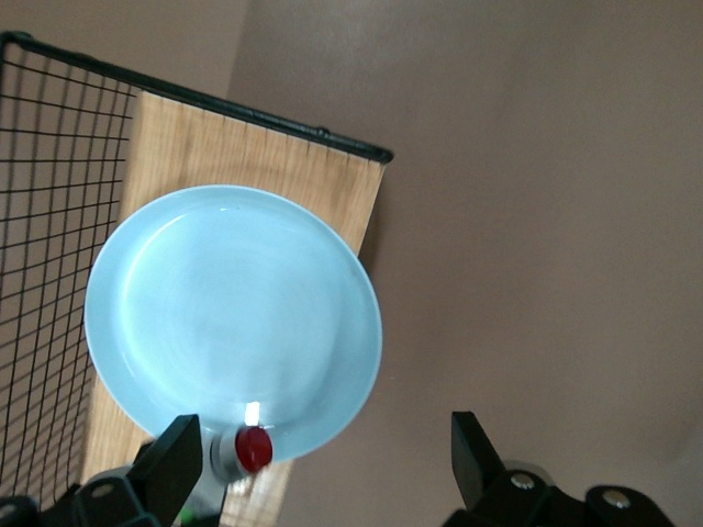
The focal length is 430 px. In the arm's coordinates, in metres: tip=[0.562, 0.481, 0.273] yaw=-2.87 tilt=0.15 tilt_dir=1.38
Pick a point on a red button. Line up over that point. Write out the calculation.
Red button: pixel (253, 444)
Going straight down, the gripper lands at: (344, 327)
Gap right in the image ≈ -0.049 m
Gap up in the image ≈ -0.056 m
Image right, in the arm's axes = (cos(yaw), sin(yaw)) = (cos(-2.87), sin(-2.87)) = (-0.963, -0.268)
Image up, in the arm's axes = (-sin(yaw), cos(yaw)) = (0.268, -0.963)
Move = gap right × image right + gap up × image up = -0.049 × (-0.963, -0.268) + (-0.056) × (0.268, -0.963) = (0.032, 0.067) m
New position = tip + move = (0.562, 0.481) + (0.032, 0.067) = (0.594, 0.548) m
Length of the move = √(0.032² + 0.067²) = 0.074 m
Lined up before moving (within 0.02 m)? 0.074 ≥ 0.02, so no
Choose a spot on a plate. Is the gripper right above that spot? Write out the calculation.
Plate: pixel (233, 313)
Going straight down, the gripper lands at: (344, 327)
Gap right in the image ≈ -0.068 m
Gap up in the image ≈ 0.006 m
Image right, in the arm's axes = (cos(yaw), sin(yaw)) = (cos(-2.87), sin(-2.87)) = (-0.963, -0.268)
Image up, in the arm's axes = (-sin(yaw), cos(yaw)) = (0.268, -0.963)
Move = gap right × image right + gap up × image up = -0.068 × (-0.963, -0.268) + 0.006 × (0.268, -0.963) = (0.067, 0.012) m
New position = tip + move = (0.562, 0.481) + (0.067, 0.012) = (0.629, 0.493) m
Length of the move = √(0.067² + 0.012²) = 0.068 m
Lined up (within 0.02 m)? 0.068 ≥ 0.02, so no
